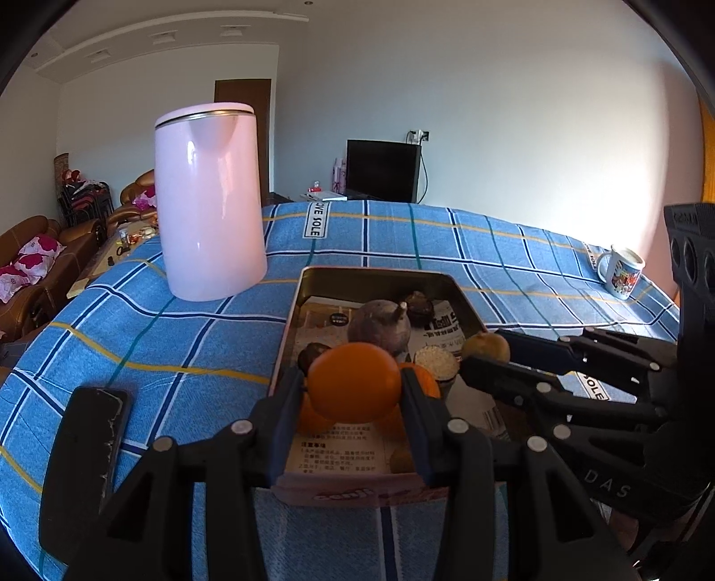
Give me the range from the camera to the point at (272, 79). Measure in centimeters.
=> about 305.6 centimeters
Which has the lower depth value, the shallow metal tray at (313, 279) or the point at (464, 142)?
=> the shallow metal tray at (313, 279)
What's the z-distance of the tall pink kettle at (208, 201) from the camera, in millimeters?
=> about 237 millimeters
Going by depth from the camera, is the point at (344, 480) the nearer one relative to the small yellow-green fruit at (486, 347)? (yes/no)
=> yes
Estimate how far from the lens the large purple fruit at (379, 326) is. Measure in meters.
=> about 0.197 meters
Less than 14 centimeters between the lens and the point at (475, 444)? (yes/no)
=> yes
